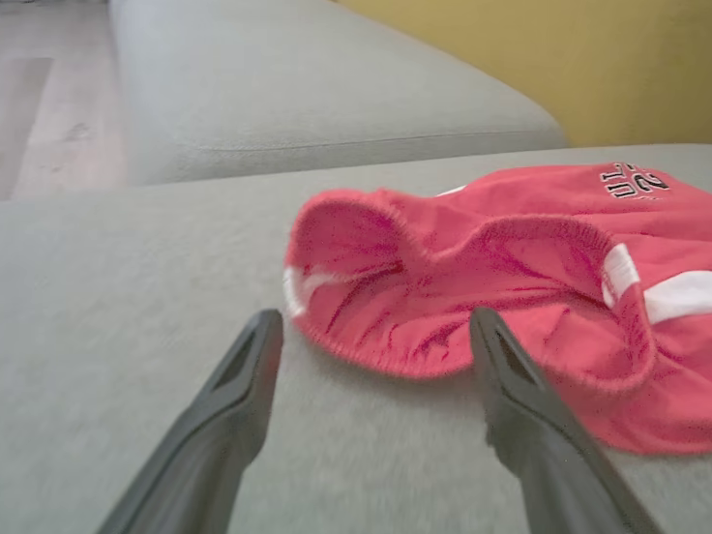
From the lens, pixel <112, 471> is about 0.147 m away.
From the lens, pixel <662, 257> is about 0.224 m away.
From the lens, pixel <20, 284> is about 0.219 m away.
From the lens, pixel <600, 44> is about 0.647 m away.
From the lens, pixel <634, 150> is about 0.494 m away.
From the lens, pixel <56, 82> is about 1.678 m away.
